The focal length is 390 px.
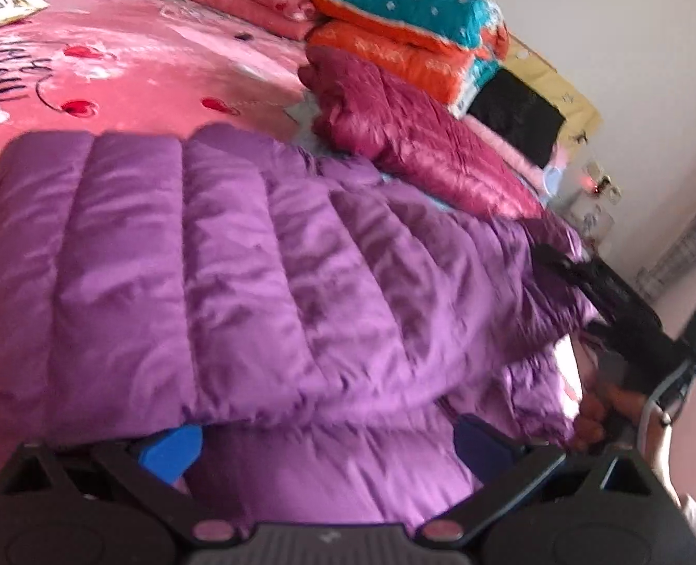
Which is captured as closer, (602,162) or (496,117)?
(496,117)

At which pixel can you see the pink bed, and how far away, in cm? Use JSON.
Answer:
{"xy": [71, 81], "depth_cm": 32.0}

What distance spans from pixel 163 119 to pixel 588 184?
6.025 feet

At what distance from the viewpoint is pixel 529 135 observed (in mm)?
1232

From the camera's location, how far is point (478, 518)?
2.35 inches

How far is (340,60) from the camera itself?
1.488ft

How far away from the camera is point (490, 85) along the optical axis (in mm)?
1238

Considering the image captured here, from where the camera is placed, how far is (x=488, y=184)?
47.4cm

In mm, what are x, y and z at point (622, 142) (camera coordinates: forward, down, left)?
(1419, -703, -1288)

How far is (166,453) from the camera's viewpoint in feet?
0.318

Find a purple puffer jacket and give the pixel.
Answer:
(239, 284)

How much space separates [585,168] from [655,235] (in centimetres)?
52.6

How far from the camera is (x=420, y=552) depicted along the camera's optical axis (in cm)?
5.1

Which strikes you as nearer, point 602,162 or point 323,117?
point 323,117

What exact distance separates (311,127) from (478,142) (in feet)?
0.876

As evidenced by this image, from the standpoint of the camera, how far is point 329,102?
40.8 cm

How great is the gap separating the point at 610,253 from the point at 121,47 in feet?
6.813

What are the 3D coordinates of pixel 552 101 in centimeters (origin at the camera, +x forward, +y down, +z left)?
(139.6, -80.9, -88.3)

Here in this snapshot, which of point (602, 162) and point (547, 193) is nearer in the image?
point (547, 193)
